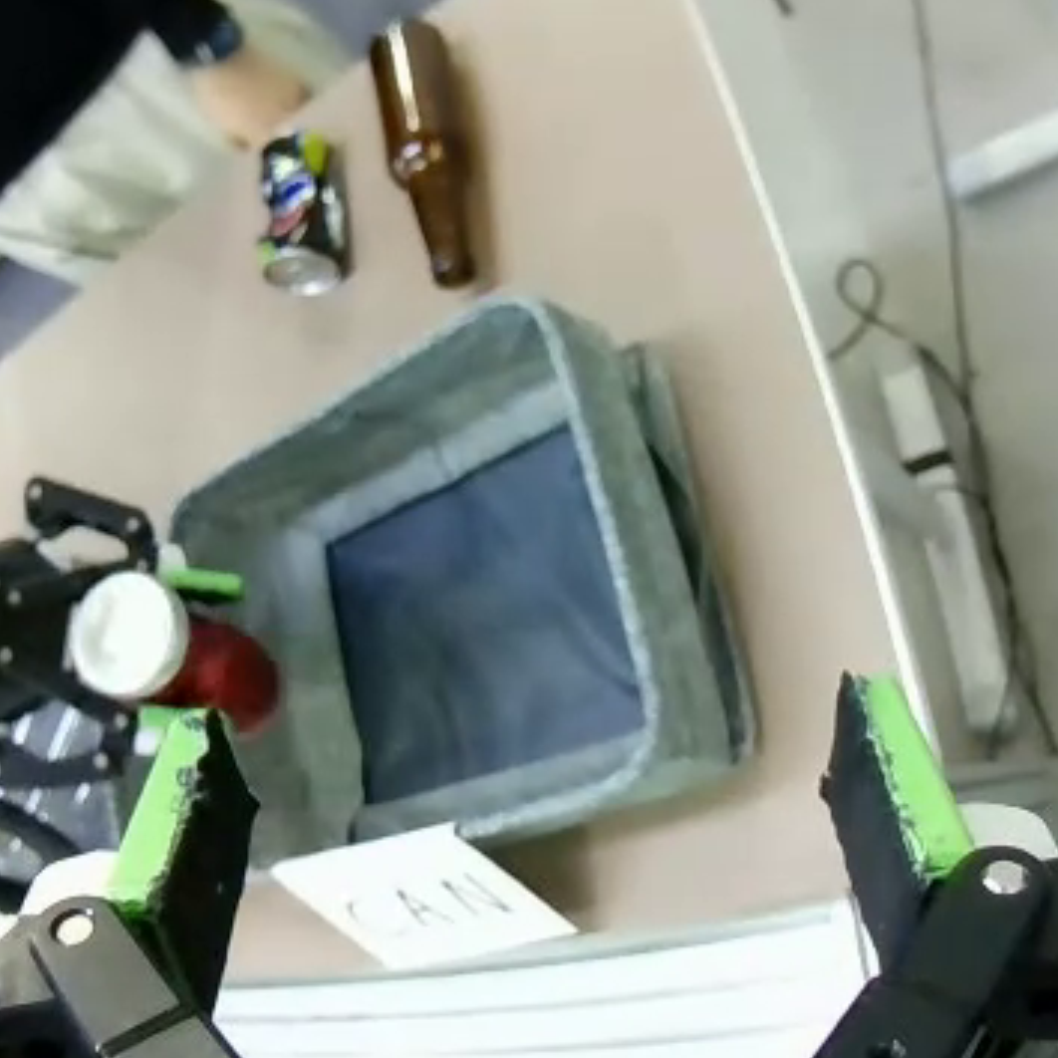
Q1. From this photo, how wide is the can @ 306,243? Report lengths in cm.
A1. About 5.0 cm.

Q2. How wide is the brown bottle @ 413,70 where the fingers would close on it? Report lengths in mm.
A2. About 49 mm.

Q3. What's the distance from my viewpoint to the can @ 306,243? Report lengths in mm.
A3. The depth is 687 mm.

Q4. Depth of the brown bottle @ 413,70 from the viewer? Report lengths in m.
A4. 0.652 m, roughly.

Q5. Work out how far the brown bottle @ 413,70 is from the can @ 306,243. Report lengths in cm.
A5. My estimate is 13.1 cm.

